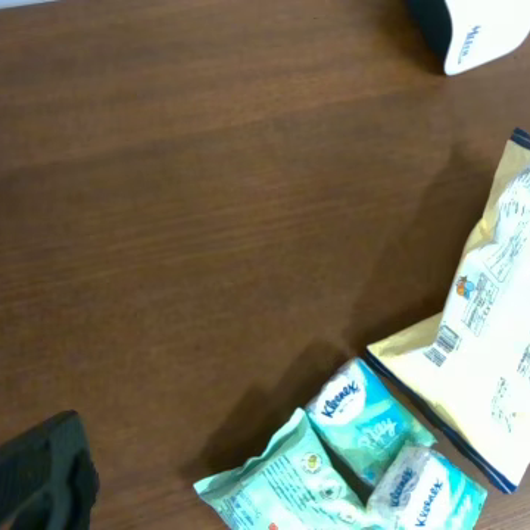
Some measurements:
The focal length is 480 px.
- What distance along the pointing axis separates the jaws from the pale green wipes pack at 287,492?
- 128 mm.
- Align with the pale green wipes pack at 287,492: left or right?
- Left.
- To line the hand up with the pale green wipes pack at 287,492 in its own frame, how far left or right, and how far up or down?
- Left 24 mm and down 177 mm.
